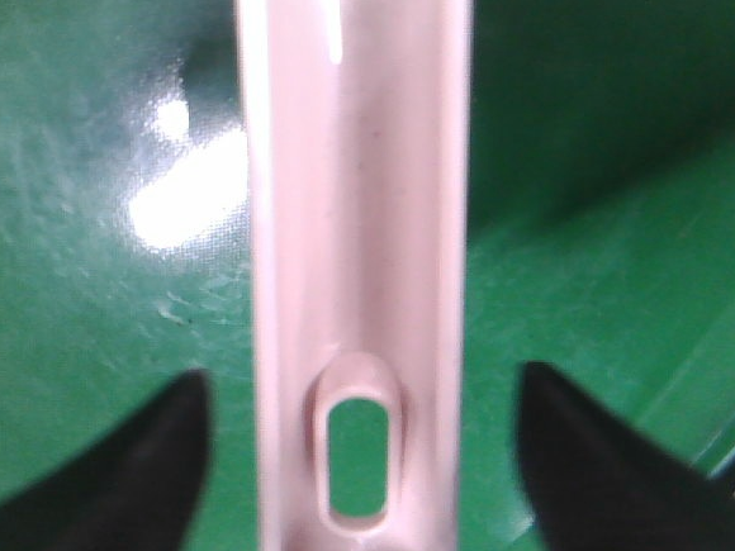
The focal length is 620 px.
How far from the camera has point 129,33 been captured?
149mm

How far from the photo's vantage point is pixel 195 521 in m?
0.10

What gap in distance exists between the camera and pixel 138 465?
8.3cm

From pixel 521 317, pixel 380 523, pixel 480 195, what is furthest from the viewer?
pixel 521 317

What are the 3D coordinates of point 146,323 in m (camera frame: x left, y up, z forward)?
(0.066, -0.014, 0.187)

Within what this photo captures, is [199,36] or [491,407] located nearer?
[199,36]

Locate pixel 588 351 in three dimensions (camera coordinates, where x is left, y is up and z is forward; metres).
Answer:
(-0.068, -0.023, 0.193)

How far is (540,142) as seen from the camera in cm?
16.3

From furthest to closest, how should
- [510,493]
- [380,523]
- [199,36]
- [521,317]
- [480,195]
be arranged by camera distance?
[510,493] > [521,317] > [480,195] > [199,36] > [380,523]

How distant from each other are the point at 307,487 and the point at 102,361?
0.11 m

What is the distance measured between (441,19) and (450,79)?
0.01m

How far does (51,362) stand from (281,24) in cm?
14.2

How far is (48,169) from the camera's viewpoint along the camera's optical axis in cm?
16.5

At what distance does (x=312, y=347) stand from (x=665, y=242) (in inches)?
4.44

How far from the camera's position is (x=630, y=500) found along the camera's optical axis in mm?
75

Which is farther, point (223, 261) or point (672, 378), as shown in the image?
point (672, 378)

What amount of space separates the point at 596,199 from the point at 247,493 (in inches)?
6.11

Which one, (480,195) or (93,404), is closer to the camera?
(480,195)

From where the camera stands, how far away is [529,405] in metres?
0.11

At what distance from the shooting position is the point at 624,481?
7.8 centimetres

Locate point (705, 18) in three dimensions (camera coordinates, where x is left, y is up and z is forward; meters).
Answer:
(-0.081, 0.062, 0.148)

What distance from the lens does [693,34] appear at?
150 mm

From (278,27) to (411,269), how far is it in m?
0.05
